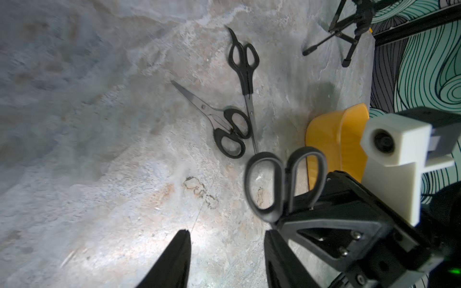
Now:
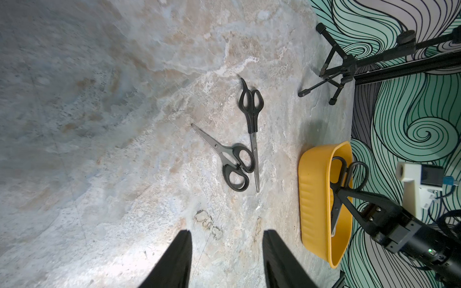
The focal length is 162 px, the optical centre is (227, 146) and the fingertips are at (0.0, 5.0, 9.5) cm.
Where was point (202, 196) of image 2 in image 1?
[191, 161]
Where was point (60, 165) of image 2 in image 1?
[18, 119]
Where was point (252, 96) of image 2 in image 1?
[244, 52]
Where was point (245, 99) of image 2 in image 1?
[236, 55]
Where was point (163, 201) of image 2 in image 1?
[144, 164]
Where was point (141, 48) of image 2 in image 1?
out of view
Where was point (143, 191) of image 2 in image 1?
[120, 153]
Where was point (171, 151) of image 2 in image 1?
[149, 111]
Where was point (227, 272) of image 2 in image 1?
[226, 243]
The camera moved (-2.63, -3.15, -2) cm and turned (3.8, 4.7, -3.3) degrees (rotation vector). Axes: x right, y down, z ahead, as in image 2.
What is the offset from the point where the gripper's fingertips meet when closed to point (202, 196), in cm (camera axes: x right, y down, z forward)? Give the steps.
In image 1: (191, 161)
Lens distortion: small
Corrected for the turn = (191, 161) rotated by (-3.8, -4.7, 3.3) degrees = (175, 170)
Shift in x = 175 − 202 = -27 px
Pixels from centre = 175 − 227 = -52 px
Depth = (focal length × move right − pixels from centre × move ahead) / shift = (162 × (-2.63) − (-52) × (-2)) / (-27) = (-426.06 − 104) / (-27) = -530.06 / (-27) = 19.6 cm
Right of the camera ≈ -3.0 cm
Down from the camera ≈ 5.6 cm
From the fingertips = (right, down, depth) − fingertips = (-3.0, 5.6, 19.6) − (0.0, 5.0, 9.5) = (-3.0, 0.6, 10.1) cm
Between the fingers? no
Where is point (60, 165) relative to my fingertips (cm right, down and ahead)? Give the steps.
In image 1: (18, 119)
Lens distortion: small
Corrected for the turn = (18, 119) rotated by (-3.8, -4.7, 3.3) degrees = (-17, 114)
Shift in x = -17 − 60 = -77 px
Pixels from centre = -17 − 227 = -244 px
Depth = (focal length × move right − pixels from centre × move ahead) / shift = (162 × (-2.63) − (-244) × (-2)) / (-77) = (-426.06 − 488) / (-77) = -914.06 / (-77) = 11.9 cm
Right of the camera ≈ -12.3 cm
Down from the camera ≈ 1.2 cm
From the fingertips = (right, down, depth) − fingertips = (-12.3, 1.2, 11.9) − (0.0, 5.0, 9.5) = (-12.3, -3.8, 2.4) cm
Between the fingers? no
